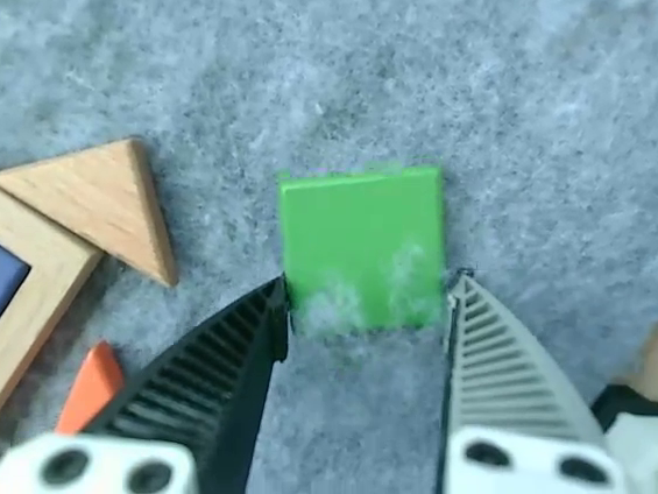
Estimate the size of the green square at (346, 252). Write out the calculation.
Physical size ~ 3.6 cm
Opposite edges: (284, 258), (442, 244)
Size in the image = sqrt((442 - 284)**2 + (258 - 244)**2) = 159 px
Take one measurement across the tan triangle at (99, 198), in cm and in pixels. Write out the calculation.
Physical size ~ 2.4 cm
Opposite edges: (78, 235), (135, 140)
Size in the image = sqrt((135 - 78)**2 + (235 - 140)**2) = 111 px
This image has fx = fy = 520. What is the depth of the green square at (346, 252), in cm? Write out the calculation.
Distance = focal length * physical size / size in the image = 520 * 3.6 / 159 = 11.8 cm
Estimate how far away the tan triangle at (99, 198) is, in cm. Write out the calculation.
Distance = focal length * physical size / size in the image = 520 * 2.4 / 111 = 11.2 cm
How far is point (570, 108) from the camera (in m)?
0.112
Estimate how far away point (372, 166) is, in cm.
11.6
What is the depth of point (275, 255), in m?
0.120
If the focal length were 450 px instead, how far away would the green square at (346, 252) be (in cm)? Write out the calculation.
Distance = focal length * physical size / size in the image = 450 * 3.6 / 159 = 10.2 cm
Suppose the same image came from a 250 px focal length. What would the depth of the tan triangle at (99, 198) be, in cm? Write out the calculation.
Distance = focal length * physical size / size in the image = 250 * 2.4 / 111 = 5.4 cm
